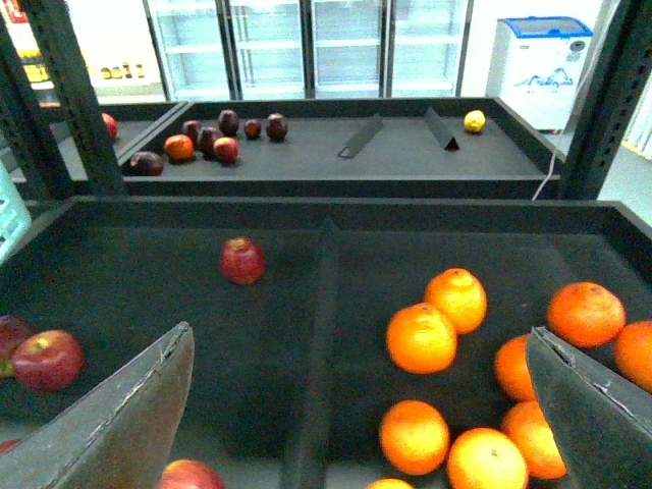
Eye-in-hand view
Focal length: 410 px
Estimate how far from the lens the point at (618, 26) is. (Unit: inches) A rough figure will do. ~27 in
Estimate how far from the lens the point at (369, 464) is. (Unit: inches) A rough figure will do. ~18 in
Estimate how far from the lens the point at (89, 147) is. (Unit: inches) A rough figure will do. ~35 in
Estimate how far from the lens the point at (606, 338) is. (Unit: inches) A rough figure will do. ~22 in
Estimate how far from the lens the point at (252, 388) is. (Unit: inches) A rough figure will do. ~22 in
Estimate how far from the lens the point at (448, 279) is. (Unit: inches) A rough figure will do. ~24 in
